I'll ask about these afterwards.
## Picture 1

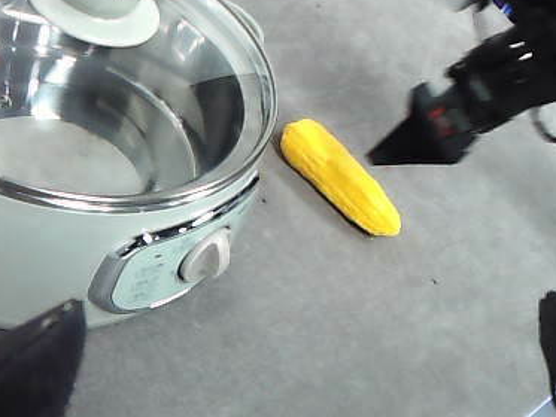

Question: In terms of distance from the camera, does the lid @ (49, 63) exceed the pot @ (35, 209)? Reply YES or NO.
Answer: YES

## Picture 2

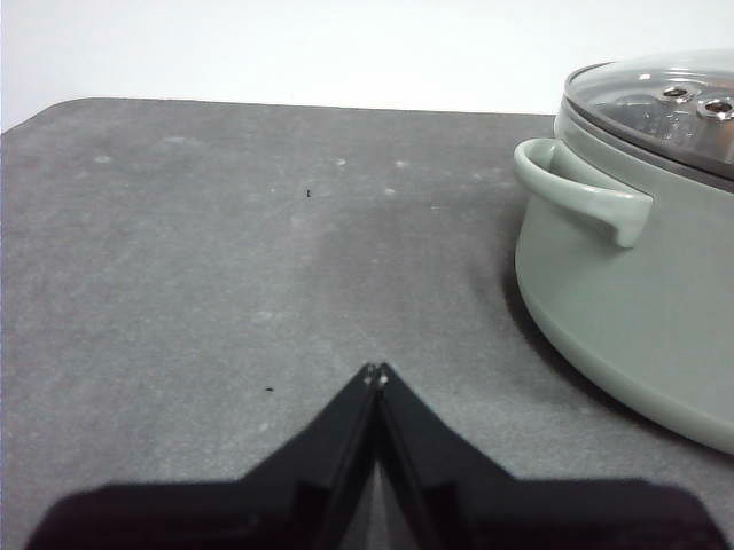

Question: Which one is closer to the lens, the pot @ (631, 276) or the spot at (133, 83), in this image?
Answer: That's the pot @ (631, 276).

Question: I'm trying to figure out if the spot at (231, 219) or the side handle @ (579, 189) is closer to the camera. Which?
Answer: That's the side handle @ (579, 189).

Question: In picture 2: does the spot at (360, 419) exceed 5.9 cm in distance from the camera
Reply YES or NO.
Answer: YES

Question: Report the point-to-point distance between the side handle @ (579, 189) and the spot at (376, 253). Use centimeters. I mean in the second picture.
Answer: Around 19.7 cm, point to point.

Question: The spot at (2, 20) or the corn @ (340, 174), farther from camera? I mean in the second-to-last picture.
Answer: The farther one is the corn @ (340, 174).

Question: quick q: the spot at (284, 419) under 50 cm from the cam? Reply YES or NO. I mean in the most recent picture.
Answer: YES

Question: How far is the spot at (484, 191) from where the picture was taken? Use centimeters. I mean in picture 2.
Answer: About 50.5 cm from the camera.

